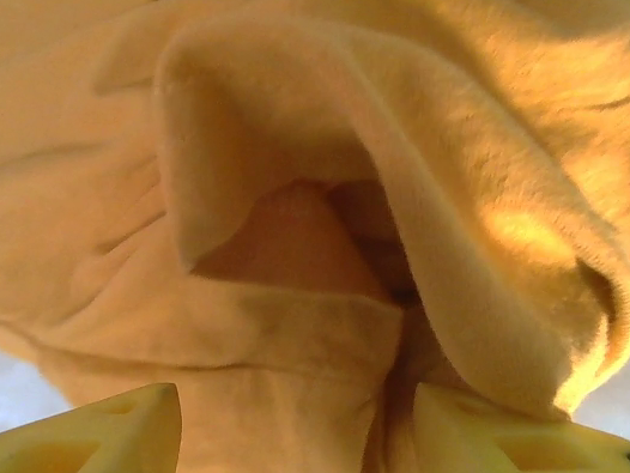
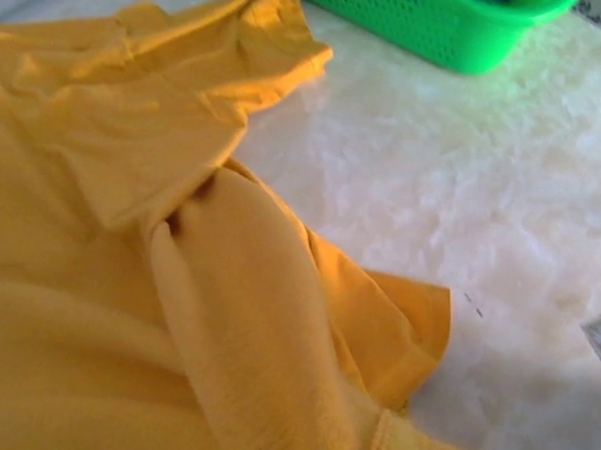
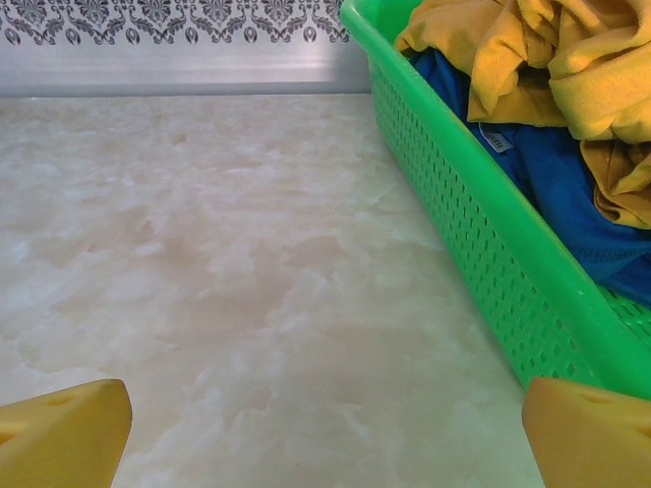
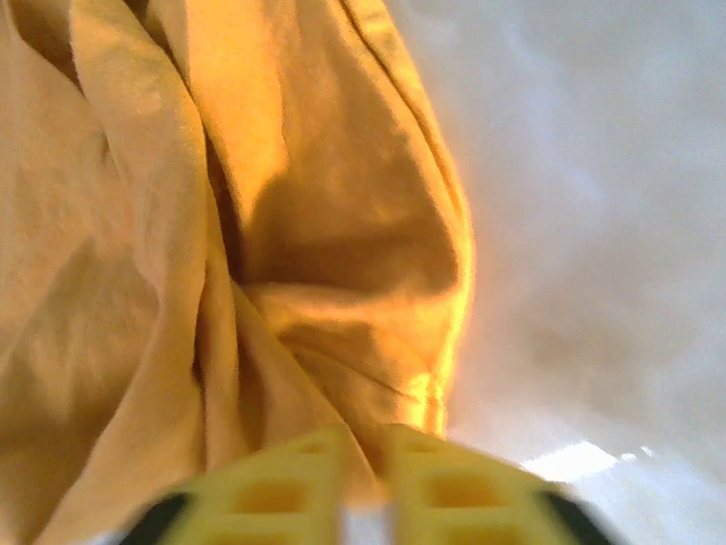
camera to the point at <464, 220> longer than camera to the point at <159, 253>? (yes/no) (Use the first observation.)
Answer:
No.
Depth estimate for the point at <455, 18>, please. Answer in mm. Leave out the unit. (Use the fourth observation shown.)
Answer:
97
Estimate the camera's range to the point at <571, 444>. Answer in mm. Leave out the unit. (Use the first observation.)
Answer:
70
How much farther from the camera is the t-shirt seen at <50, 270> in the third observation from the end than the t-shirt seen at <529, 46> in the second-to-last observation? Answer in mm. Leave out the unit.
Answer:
178
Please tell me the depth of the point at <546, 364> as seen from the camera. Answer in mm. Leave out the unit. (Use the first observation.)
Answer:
74
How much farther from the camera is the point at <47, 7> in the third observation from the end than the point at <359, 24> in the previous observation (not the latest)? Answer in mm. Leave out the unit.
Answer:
280
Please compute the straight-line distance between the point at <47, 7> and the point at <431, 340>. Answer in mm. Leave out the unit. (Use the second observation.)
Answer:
475
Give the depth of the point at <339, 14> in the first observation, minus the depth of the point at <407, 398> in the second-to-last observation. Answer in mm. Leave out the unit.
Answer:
-79
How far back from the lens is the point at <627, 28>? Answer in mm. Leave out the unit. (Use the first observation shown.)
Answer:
95
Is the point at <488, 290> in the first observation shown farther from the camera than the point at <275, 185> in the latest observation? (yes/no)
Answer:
No.
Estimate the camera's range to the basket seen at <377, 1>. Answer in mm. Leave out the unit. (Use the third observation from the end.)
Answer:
448
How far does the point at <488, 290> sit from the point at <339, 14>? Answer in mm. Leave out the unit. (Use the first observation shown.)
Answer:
66
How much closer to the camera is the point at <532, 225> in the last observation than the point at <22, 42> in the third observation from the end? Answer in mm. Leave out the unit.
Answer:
376
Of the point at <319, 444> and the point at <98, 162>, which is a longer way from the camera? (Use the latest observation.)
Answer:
point at <98, 162>
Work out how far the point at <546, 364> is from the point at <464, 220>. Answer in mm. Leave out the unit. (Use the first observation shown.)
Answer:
26
